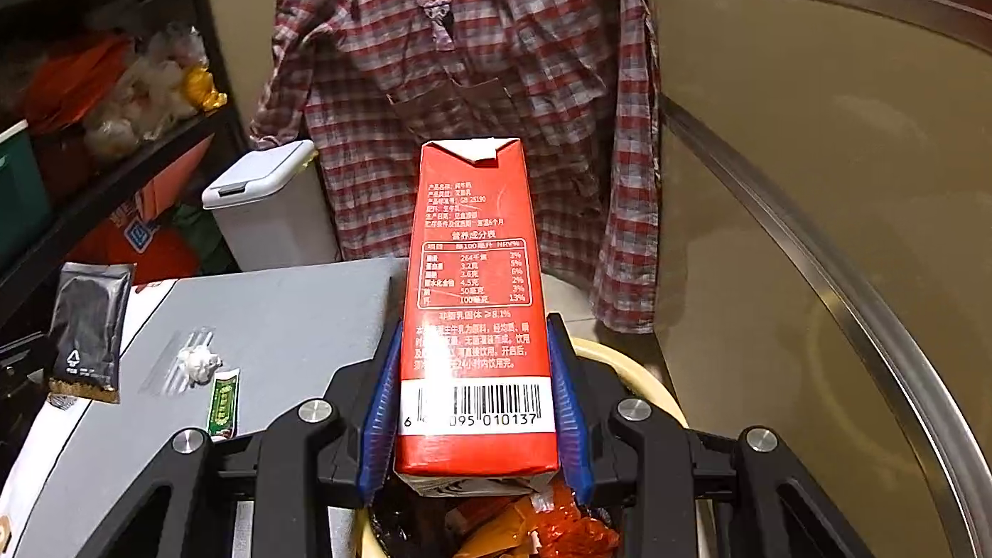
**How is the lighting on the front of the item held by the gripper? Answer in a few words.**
Bright, with some glare

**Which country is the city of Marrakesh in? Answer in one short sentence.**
Marrakesh is in Morocco.

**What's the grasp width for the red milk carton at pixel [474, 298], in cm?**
3.6 centimetres

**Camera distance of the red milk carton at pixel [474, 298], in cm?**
11.2 centimetres

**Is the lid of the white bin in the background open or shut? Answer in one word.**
Shut

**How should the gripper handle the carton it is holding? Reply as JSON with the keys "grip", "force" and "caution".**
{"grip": "hold by the two opposite sides", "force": "gentle but firm", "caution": "avoid squeezing hard, as the carton could crush or leak"}

